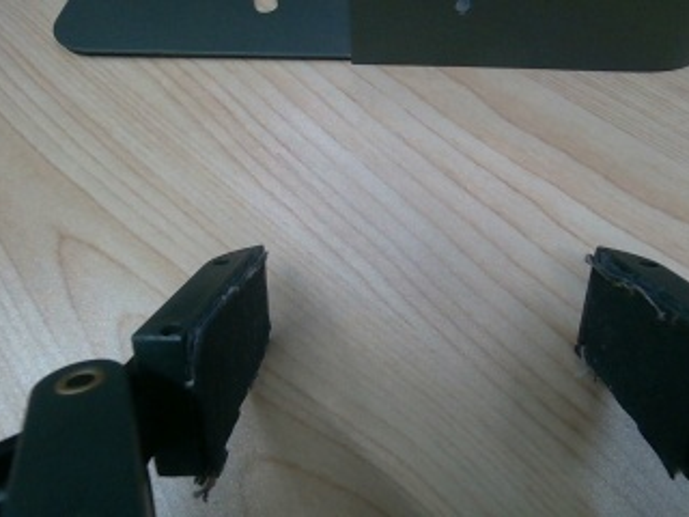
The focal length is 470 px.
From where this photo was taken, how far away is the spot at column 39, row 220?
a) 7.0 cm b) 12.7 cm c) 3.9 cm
b)
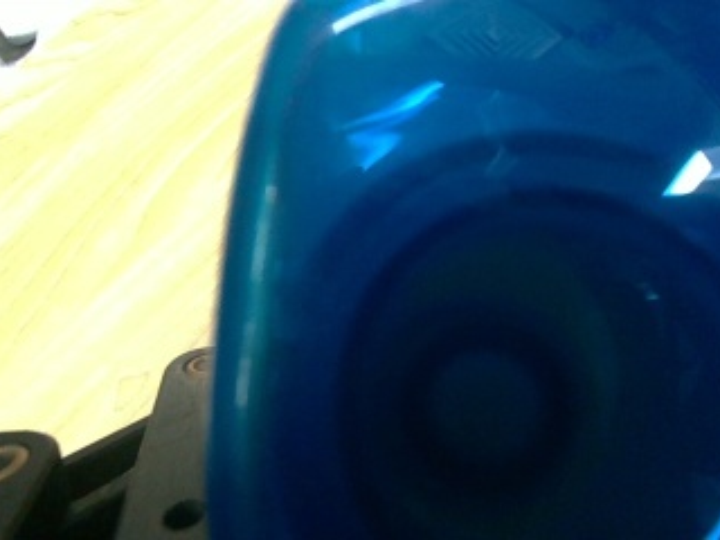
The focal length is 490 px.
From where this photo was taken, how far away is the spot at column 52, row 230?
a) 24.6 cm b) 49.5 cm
a)
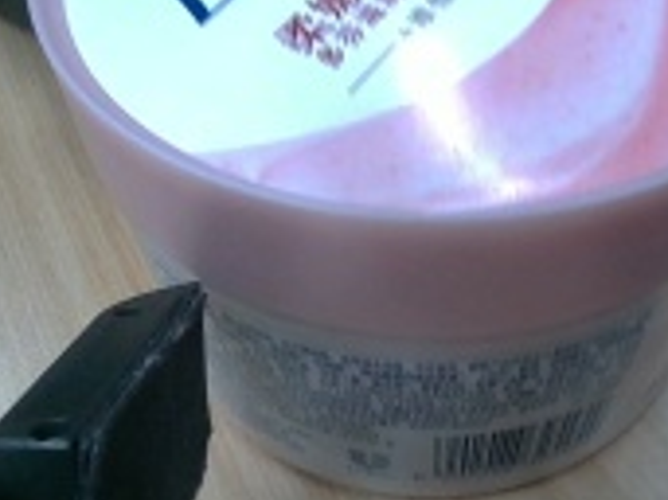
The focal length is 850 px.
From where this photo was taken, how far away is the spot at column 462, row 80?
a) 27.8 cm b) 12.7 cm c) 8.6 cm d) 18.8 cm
c)
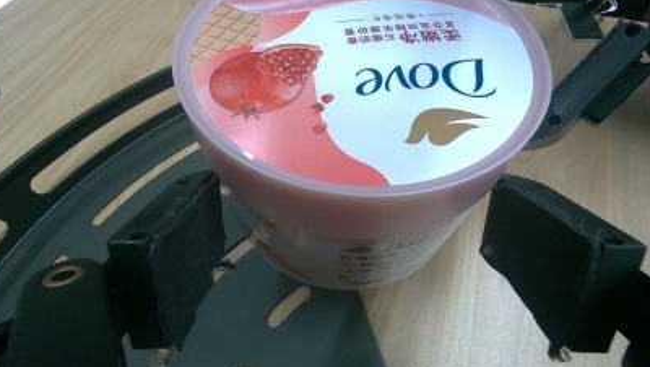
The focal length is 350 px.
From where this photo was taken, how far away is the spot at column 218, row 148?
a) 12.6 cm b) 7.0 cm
b)
